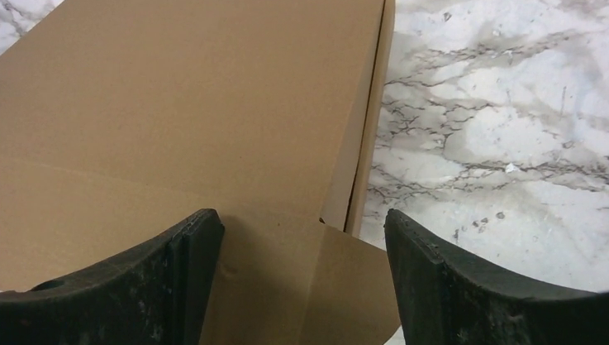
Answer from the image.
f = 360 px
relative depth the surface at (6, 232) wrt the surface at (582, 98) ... -9.1 cm.
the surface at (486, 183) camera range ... 27.2 cm.
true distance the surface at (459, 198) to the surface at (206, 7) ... 23.3 cm.
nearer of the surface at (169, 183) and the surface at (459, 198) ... The surface at (169, 183).
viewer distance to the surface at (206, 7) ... 24.7 cm.
